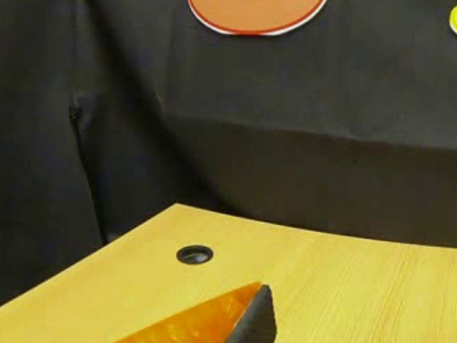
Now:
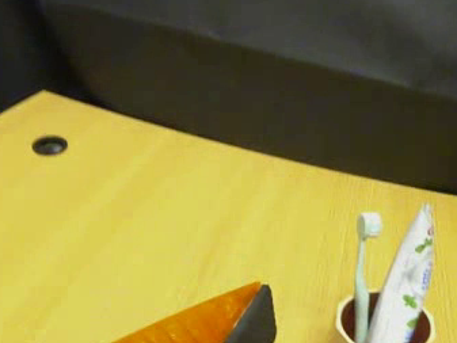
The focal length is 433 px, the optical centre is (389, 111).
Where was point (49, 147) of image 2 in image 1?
[193, 256]
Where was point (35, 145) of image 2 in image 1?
[179, 255]
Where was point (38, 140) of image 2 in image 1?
[181, 250]
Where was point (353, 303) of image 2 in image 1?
out of view
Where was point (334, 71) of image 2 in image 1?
out of view
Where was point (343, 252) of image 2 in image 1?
out of view
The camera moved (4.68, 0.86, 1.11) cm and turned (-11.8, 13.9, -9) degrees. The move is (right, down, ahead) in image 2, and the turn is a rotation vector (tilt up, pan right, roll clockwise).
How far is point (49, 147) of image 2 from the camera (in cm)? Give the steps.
Same point in image 1: (193, 256)
Lens distortion: too large to triangulate
Estimated depth ≈ 44.1 cm
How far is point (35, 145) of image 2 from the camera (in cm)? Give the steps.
Same point in image 1: (179, 255)
Lens distortion: too large to triangulate
Estimated depth ≈ 43.0 cm
